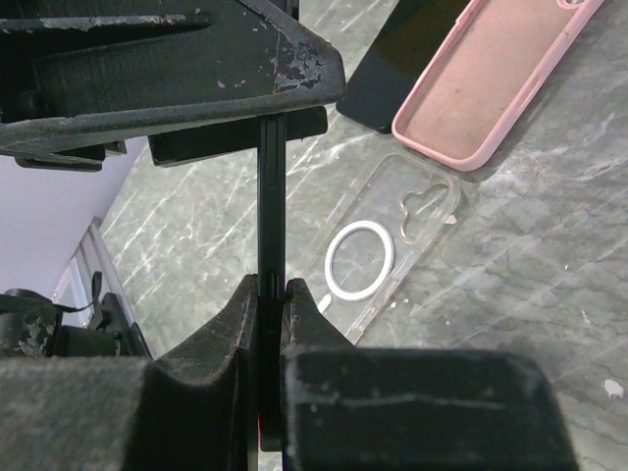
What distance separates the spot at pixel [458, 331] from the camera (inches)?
9.0 in
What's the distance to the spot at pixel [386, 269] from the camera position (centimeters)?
27.0 cm
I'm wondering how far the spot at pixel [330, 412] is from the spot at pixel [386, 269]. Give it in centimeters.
24.3 cm
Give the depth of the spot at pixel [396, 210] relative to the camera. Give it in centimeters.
28.0 cm
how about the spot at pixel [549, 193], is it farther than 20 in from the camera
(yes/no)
No
